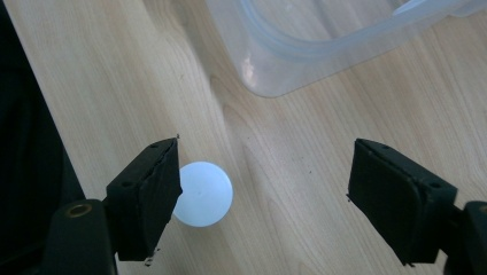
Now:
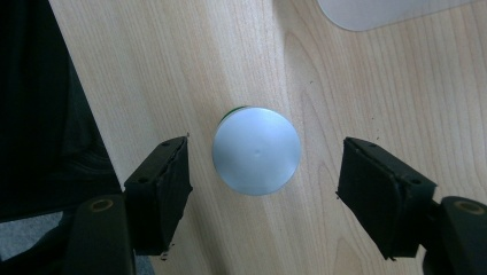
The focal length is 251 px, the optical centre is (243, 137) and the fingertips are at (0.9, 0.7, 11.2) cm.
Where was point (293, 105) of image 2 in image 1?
[238, 157]
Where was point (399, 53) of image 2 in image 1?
[309, 107]
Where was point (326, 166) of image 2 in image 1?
[274, 201]
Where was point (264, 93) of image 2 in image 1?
[213, 151]
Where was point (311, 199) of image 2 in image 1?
[267, 231]
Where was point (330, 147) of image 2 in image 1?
[274, 185]
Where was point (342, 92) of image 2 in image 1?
[274, 141]
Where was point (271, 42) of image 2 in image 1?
[213, 113]
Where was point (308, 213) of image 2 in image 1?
[266, 243]
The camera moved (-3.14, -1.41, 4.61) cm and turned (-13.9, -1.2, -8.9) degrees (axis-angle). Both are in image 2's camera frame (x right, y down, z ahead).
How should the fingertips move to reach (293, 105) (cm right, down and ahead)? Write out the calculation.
Match in image 1: (238, 157)
Lens distortion: small
Corrected for the turn = (238, 157) rotated by (13.9, 1.2, 8.9) degrees = (245, 95)
Parallax in x = 245 - 293 = -48 px
Pixels from centre = 245 - 243 = 2 px
Depth = (focal length * move right - pixels from centre * move ahead) / parallax = (251 * (-3.14) - 2 * 4.61) / (-48) = (-788.14 - 9.22) / (-48) = -797.36 / (-48) = 16.6 cm
Right of the camera = (x - centre x) * depth / focal length = (293 - 243) * 16.6 / 251 = 3.3 cm
Down from the camera = (y - centre y) * depth / focal length = (105 - 137) * 16.6 / 251 = -2.1 cm
Offset = (right, down, depth) - fingertips = (3.3, -2.1, 16.6) - (0.9, 0.7, 11.2) = (2.4, -2.8, 5.4) cm
If I closed now, would that point be between the fingertips? no
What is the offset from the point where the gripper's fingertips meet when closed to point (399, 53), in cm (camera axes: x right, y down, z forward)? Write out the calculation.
Match in image 1: (309, 107)
Lens distortion: small
Corrected for the turn = (309, 107) rotated by (13.9, 1.2, 8.9) degrees = (328, 54)
Parallax in x = 328 - 399 = -71 px
Pixels from centre = 328 - 243 = 85 px
Depth = (focal length * move right - pixels from centre * move ahead) / parallax = (251 * (-3.14) - 85 * 4.61) / (-71) = (-788.14 - 391.85) / (-71) = -1179.99 / (-71) = 16.6 cm
Right of the camera ≈ 10.5 cm
Down from the camera ≈ -5.6 cm
Offset = (right, down, depth) - fingertips = (10.5, -5.6, 16.6) - (0.9, 0.7, 11.2) = (9.6, -6.3, 5.4) cm
If I closed now, would that point be between the fingertips? no
